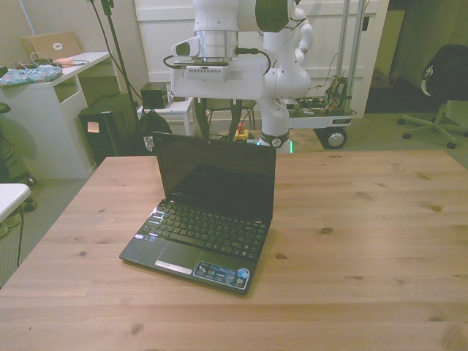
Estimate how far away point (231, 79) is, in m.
0.565
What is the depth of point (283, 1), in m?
0.539
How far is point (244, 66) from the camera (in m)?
0.549
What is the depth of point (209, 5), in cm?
50.0
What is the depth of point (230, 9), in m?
0.512
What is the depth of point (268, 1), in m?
0.535
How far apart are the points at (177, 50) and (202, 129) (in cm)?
16.6
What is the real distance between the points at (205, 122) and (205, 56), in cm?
14.5
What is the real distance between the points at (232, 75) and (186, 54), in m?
0.099
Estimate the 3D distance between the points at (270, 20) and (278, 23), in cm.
1.9
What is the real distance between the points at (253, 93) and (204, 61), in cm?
11.6
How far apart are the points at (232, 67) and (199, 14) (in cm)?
10.8
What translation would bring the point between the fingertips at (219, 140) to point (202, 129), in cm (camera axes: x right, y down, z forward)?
-3.7, -2.3, -1.1
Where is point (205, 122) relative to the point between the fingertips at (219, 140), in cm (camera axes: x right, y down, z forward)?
-3.0, -3.8, -1.0
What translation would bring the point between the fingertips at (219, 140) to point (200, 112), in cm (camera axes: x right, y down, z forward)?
-3.8, -5.6, -2.5
